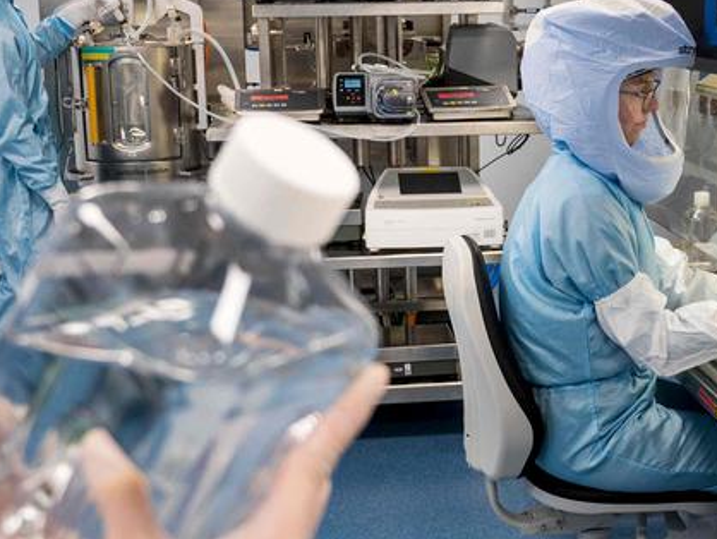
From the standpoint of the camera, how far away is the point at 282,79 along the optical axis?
4517mm

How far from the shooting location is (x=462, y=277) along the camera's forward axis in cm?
240

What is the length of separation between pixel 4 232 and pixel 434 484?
222 centimetres

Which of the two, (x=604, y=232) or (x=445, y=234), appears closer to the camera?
(x=604, y=232)

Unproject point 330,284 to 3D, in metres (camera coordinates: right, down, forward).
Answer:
(-0.02, 0.01, 1.01)

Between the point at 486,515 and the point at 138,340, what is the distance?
2691 millimetres

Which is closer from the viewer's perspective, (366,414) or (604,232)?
(366,414)

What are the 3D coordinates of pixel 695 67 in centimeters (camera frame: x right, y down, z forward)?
(71, -43, 247)

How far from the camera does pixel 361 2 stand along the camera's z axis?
390cm

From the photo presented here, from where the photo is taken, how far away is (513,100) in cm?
398

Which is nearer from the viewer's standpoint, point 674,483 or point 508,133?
point 674,483

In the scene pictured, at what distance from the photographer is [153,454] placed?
1.01m

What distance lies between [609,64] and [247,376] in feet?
5.57

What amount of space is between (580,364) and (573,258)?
23 cm

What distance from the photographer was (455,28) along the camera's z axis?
405 centimetres

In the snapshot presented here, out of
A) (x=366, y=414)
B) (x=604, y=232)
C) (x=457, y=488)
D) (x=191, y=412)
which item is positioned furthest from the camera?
(x=457, y=488)

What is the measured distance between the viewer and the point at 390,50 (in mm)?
4431

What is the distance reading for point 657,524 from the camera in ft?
11.2

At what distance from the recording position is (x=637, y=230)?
102 inches

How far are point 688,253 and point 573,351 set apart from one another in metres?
0.94

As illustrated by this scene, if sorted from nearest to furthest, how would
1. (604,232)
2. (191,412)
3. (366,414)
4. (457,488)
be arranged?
(366,414)
(191,412)
(604,232)
(457,488)

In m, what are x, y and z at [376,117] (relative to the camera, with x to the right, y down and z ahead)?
(0.06, -0.50, 3.83)

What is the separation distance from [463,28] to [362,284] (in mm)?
982
